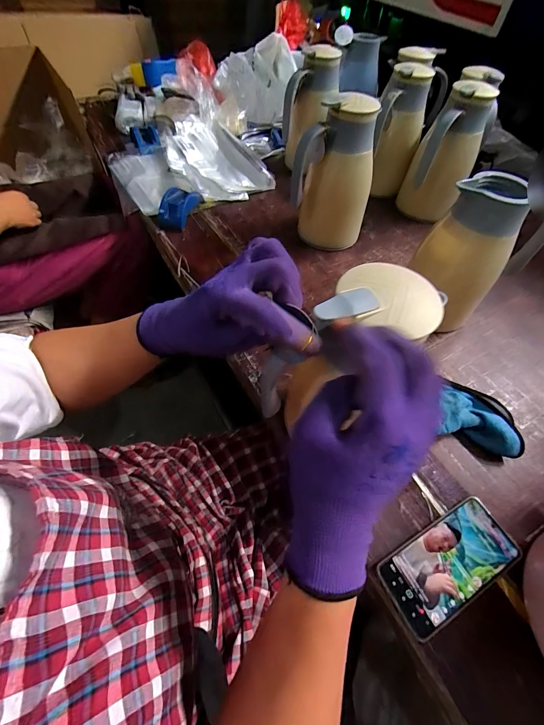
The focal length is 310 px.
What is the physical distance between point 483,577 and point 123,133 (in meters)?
1.40

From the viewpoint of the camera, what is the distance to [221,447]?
53.3cm

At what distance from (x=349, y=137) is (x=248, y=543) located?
0.68 meters

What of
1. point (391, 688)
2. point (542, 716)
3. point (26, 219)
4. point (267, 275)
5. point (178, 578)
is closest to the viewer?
point (267, 275)

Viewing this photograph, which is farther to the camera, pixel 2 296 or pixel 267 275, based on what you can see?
pixel 2 296

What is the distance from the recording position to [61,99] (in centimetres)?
131.0

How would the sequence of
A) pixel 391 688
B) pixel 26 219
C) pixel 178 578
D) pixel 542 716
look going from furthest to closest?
pixel 26 219
pixel 391 688
pixel 542 716
pixel 178 578

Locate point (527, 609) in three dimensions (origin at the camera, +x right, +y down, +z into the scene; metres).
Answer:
(0.280, 0.270, 0.342)

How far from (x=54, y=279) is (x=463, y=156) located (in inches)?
39.88

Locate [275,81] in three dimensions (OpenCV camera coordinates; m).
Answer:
(0.013, -0.990, 1.079)

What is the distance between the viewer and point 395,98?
2.136 feet

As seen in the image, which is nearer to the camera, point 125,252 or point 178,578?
point 178,578

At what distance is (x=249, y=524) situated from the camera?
1.564 ft

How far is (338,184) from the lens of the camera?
0.58 meters

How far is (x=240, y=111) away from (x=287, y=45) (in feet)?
1.08

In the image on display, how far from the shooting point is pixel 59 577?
0.20 metres

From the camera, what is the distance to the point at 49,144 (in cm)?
133.9

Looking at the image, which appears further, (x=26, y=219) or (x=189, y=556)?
(x=26, y=219)

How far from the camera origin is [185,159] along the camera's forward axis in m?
0.87

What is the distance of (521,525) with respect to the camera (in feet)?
1.31

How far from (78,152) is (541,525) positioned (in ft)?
5.91

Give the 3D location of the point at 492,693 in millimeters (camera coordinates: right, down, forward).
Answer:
(224, 335, 319)

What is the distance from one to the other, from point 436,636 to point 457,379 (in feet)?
1.14
